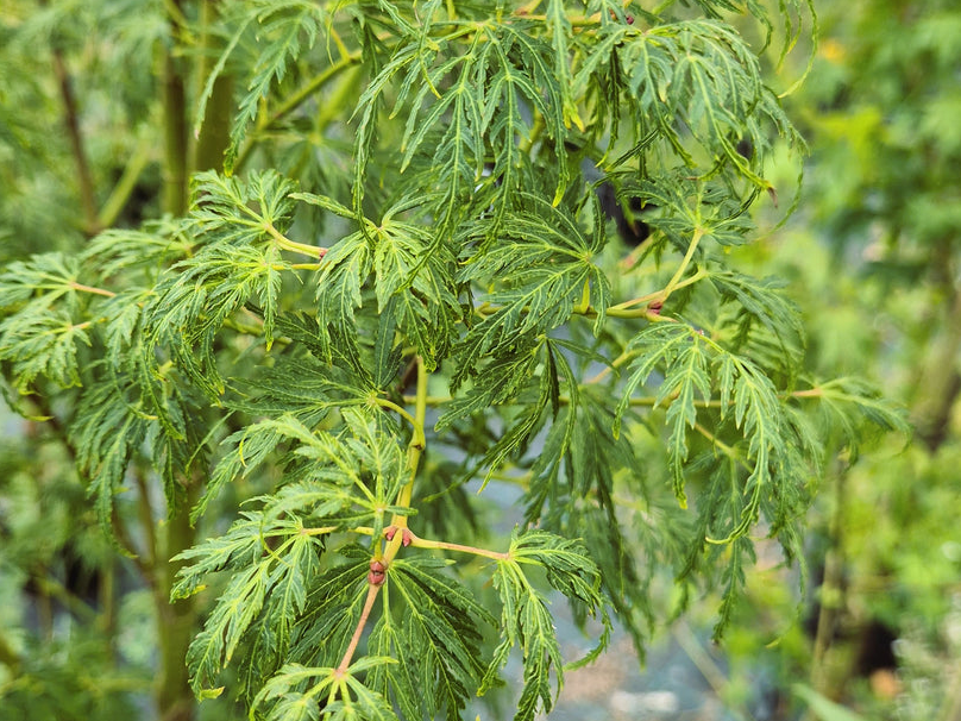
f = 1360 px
From the lens, the twig located at (75, 143) is about one hundred four centimetres away.
The scene depth at the spot at pixel (686, 369) is sixty centimetres.
The distance between the lens and the spot at pixel (105, 432) is sixty-nine centimetres.
The real-world distance between the spot at pixel (371, 687) and the twig located at (75, 143) is approximately sixty-one centimetres.
Looking through the camera, the spot at pixel (434, 595) is about sixty centimetres away.
